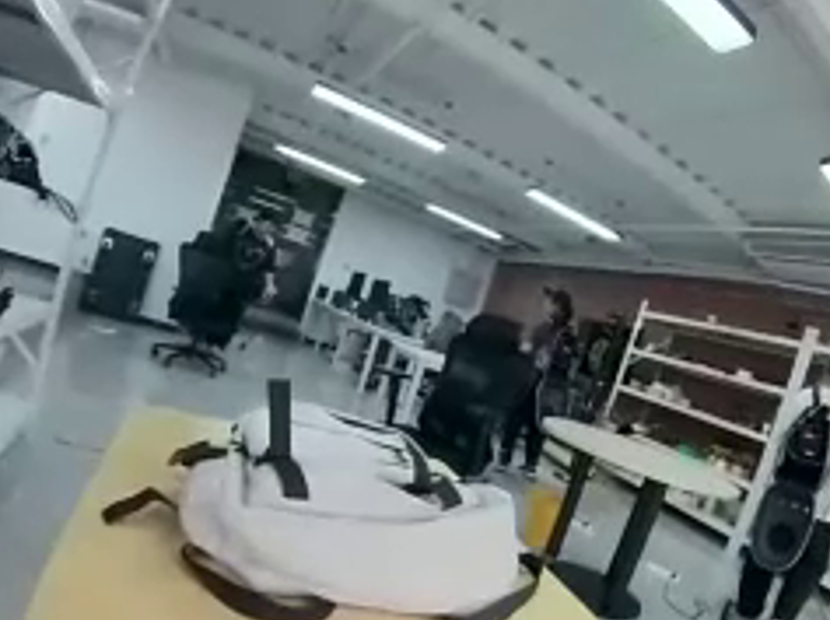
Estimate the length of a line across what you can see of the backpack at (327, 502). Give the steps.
Actual span ≈ 36.1 cm
Edges: (179, 500), (512, 506)
Span in the image = √((512 - 179)² + (506 - 500)²) = 333 px
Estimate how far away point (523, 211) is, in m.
5.474
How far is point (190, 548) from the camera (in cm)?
47.4
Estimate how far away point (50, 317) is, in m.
1.798
